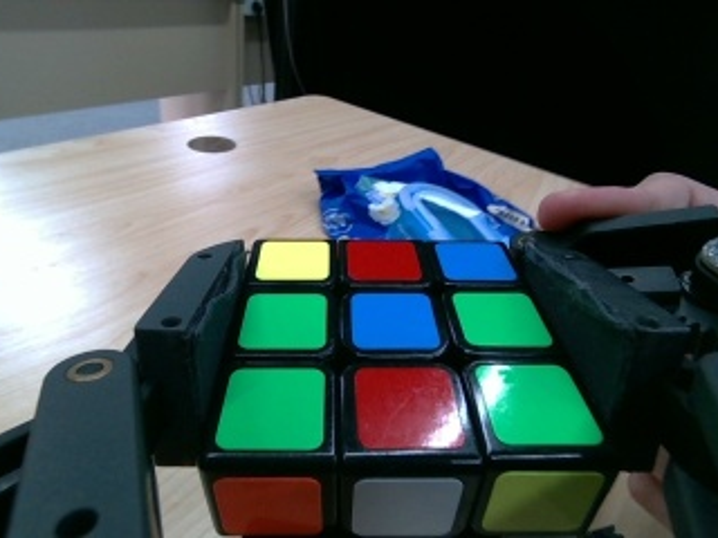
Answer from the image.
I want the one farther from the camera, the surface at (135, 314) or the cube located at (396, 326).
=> The surface at (135, 314).
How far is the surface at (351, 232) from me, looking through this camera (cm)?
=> 36.1 centimetres.
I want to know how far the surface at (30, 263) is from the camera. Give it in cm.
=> 29.3 centimetres.
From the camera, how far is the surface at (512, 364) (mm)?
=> 80 millimetres.
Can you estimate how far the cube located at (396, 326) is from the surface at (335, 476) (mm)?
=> 28 millimetres.
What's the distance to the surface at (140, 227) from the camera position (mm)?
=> 344 millimetres.
